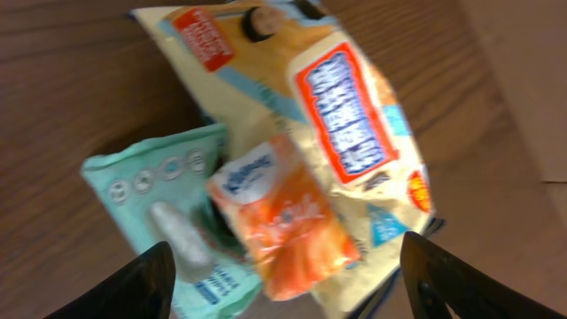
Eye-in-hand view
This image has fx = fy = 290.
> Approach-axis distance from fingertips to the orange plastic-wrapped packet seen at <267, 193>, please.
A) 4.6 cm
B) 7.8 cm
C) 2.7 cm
A)
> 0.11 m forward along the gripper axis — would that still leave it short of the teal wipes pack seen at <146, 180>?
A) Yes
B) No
B)
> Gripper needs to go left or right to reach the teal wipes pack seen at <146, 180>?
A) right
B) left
B)
